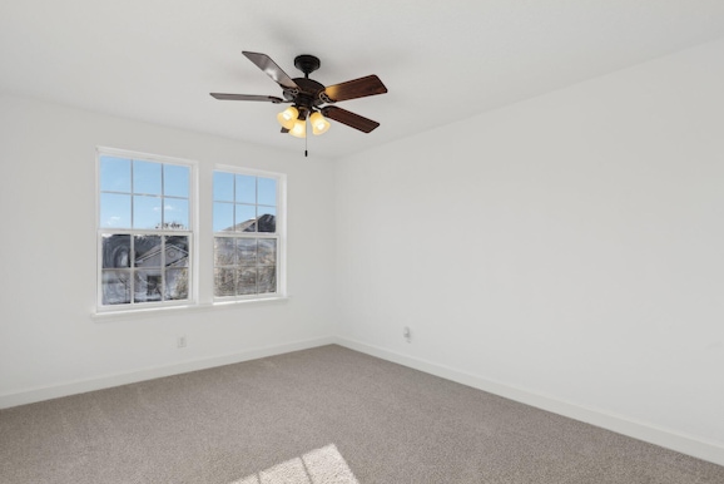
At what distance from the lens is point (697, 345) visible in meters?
2.50

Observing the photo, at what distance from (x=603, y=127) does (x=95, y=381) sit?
4.64 m

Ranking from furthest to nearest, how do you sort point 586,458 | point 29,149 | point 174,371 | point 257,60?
point 174,371, point 29,149, point 586,458, point 257,60

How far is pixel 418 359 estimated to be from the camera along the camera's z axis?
13.7 feet

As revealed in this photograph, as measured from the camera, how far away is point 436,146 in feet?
13.3

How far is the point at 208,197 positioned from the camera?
4.20 m

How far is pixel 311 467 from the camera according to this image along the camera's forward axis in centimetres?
228

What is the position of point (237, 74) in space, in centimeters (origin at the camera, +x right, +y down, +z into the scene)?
(-89, -118, 280)

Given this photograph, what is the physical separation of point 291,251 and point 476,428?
2.95m

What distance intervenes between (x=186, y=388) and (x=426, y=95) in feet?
10.9

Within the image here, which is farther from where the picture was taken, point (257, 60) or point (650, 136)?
point (650, 136)

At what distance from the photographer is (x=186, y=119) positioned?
146 inches

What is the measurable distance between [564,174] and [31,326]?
4474 millimetres

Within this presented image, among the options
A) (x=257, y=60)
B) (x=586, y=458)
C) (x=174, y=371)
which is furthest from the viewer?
(x=174, y=371)

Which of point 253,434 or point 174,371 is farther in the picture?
point 174,371

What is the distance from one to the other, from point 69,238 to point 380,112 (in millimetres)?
2950

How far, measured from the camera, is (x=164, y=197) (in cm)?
398

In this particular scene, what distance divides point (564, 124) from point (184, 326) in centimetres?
394

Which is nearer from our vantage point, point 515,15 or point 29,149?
point 515,15

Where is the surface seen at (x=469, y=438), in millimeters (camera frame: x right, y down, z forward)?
(721, 1329, 2663)

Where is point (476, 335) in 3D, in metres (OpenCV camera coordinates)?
(1.06, 0.87, 3.70)

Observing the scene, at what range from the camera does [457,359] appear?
12.6ft

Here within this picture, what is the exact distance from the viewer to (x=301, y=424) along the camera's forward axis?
2.84 m
